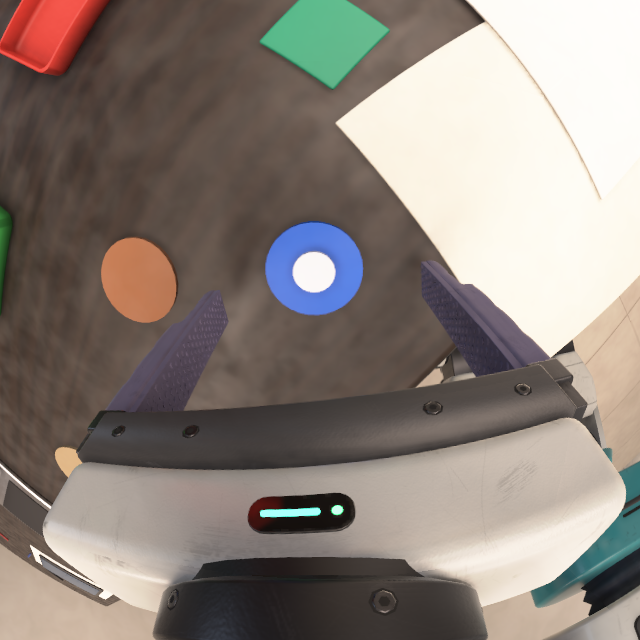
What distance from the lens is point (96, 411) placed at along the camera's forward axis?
29.4 cm

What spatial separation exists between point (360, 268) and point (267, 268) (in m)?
0.063

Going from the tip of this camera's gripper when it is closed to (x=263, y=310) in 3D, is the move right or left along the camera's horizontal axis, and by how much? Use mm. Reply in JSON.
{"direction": "left", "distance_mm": 42}

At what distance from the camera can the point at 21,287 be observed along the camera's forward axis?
0.751 feet

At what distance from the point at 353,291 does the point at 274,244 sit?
0.063 meters

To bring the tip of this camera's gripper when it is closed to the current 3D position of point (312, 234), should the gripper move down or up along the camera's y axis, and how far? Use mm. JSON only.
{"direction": "up", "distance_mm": 38}

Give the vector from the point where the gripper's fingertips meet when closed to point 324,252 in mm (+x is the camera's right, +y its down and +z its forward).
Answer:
(2, -27, 7)

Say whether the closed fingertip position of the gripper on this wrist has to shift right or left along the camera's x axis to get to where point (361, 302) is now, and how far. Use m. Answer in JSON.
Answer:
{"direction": "right", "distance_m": 0.029}

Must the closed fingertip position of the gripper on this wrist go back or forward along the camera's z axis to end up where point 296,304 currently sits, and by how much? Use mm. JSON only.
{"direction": "forward", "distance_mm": 24}

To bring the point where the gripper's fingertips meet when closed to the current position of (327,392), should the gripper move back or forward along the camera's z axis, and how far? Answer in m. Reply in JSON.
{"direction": "forward", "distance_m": 0.066}

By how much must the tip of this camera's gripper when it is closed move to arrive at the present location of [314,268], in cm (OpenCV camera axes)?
(-0.4, -1.6, 0.8)

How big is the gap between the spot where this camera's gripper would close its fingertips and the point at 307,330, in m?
0.048

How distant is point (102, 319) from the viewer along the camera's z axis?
0.801 feet

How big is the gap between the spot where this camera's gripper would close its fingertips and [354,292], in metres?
0.030

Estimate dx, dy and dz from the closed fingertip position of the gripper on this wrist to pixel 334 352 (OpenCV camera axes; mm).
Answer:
(11, 43, 48)

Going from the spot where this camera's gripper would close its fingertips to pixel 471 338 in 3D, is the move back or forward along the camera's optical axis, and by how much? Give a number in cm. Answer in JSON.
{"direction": "back", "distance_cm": 8.0}

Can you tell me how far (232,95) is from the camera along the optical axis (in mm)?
172

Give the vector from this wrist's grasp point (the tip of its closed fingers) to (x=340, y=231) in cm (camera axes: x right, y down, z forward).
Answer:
(1.3, -4.0, 0.1)

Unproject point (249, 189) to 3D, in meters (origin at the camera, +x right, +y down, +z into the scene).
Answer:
(-0.046, -0.086, 0.201)

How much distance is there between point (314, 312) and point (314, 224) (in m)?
0.063
